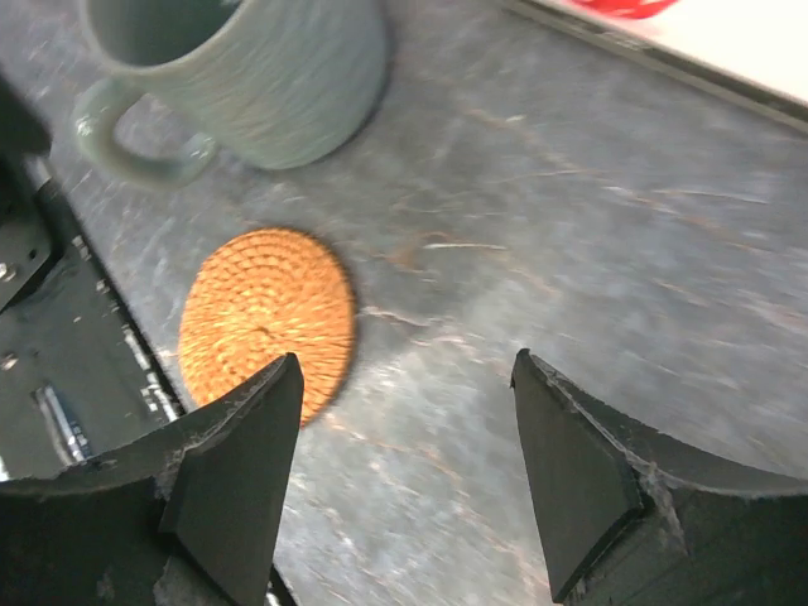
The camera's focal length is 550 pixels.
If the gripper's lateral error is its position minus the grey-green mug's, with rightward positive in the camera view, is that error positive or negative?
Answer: Positive.
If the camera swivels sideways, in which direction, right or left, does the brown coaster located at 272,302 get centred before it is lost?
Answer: Left.
